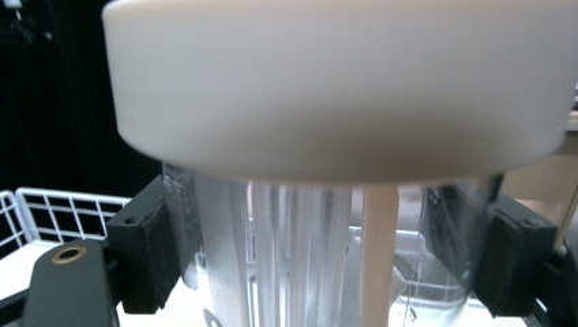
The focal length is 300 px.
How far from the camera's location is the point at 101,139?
1186mm

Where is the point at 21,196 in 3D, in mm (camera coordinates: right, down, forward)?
(-236, 30, 260)

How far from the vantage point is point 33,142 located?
1.091 metres

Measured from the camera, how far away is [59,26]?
1.050 meters

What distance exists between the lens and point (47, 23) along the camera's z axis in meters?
1.032

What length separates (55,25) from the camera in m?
1.039

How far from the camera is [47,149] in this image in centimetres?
111.2

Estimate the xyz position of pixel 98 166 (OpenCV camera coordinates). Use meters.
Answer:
(-0.770, 0.015, 1.196)

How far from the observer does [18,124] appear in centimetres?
105.8

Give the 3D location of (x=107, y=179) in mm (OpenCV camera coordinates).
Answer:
(-753, 66, 1222)

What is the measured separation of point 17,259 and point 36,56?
1121 millimetres

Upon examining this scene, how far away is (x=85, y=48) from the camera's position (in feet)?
3.653

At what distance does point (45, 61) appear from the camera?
1052mm
